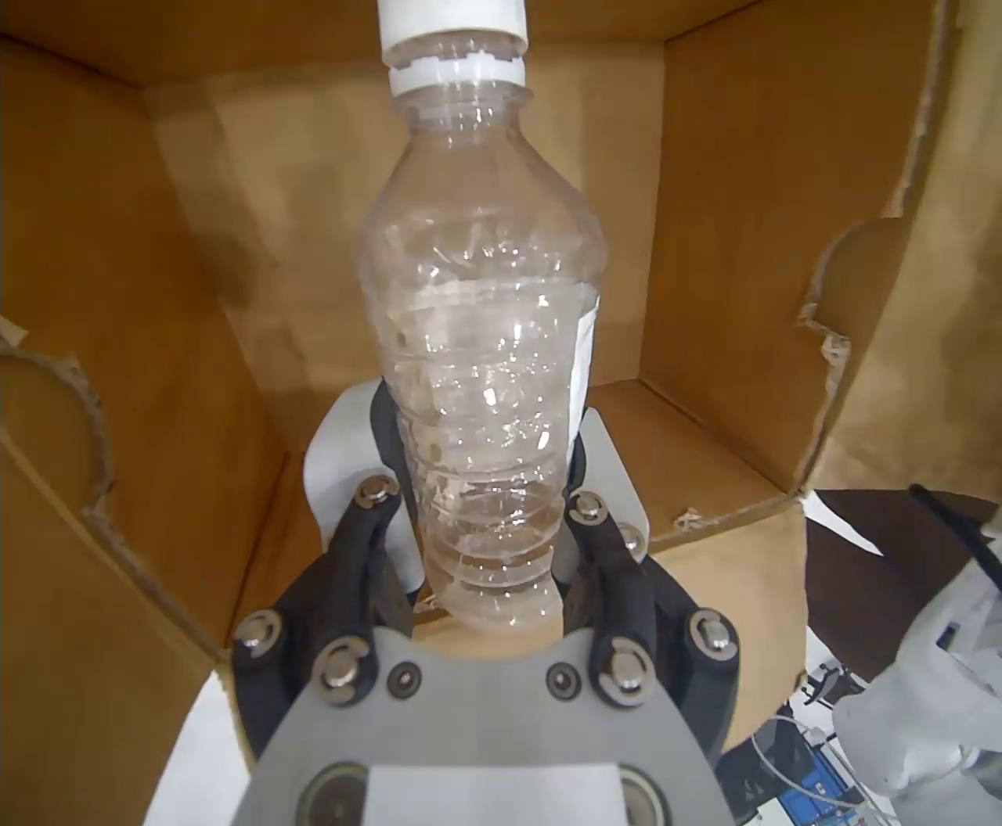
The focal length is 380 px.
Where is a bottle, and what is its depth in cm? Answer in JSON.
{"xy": [481, 256], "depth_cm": 7.4}
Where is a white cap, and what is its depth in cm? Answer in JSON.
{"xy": [401, 18], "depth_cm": 6.8}
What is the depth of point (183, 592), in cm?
13.8
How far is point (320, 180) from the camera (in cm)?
20.5
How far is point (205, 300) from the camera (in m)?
0.202
